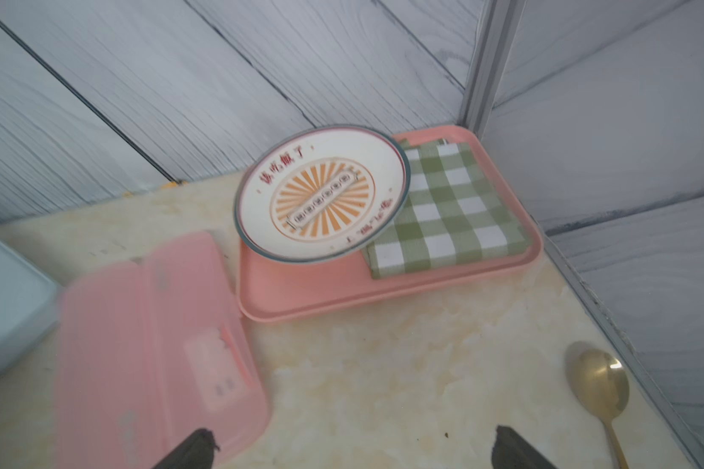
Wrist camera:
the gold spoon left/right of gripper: right
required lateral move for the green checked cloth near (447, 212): right
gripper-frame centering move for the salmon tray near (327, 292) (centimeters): left 3, down 5
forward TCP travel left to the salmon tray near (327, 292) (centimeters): 17
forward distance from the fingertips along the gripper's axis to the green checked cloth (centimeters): 22
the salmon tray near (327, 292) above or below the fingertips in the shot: above
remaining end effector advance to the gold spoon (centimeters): 10
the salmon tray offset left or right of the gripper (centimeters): left 3
